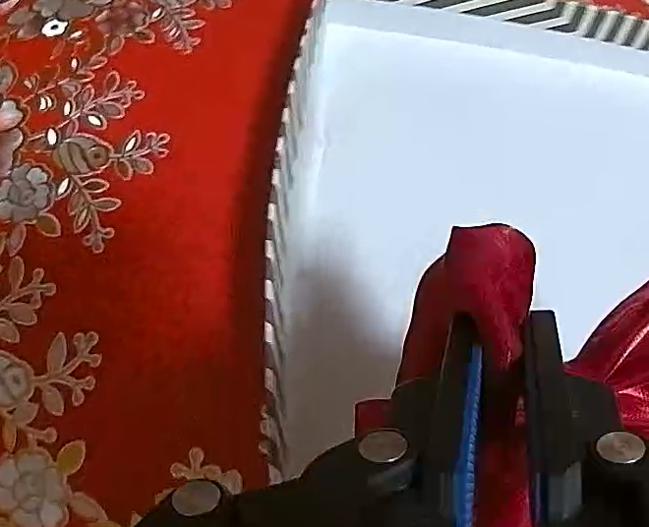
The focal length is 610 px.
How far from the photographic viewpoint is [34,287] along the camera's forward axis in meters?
0.201

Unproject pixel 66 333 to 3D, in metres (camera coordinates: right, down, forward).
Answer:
(-0.090, 0.026, 0.195)

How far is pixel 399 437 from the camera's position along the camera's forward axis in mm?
87

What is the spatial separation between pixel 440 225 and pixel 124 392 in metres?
0.129

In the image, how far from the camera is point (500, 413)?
0.110 m

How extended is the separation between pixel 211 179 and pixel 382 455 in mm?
164

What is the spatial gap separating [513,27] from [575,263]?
4.96 inches

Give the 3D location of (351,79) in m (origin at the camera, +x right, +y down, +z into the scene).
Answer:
(0.010, -0.079, 0.256)

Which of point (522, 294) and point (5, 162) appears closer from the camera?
point (522, 294)

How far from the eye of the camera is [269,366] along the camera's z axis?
16.5 cm

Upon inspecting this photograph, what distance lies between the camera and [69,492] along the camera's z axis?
0.557ft

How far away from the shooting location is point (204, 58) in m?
0.260

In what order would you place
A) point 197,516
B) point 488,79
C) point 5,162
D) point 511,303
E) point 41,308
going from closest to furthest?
1. point 197,516
2. point 511,303
3. point 41,308
4. point 5,162
5. point 488,79

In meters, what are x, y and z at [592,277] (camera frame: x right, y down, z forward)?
(0.102, 0.007, 0.217)

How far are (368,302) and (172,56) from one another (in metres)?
0.144

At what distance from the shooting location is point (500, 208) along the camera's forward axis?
0.750ft

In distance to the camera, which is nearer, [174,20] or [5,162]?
[5,162]

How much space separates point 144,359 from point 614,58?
10.18 inches

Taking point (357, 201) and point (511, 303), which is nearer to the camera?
point (511, 303)

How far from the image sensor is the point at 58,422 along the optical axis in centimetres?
18.0

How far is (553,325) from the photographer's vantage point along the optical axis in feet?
0.356

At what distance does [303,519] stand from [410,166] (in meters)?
0.180

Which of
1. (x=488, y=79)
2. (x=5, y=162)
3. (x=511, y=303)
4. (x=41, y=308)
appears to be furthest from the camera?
(x=488, y=79)
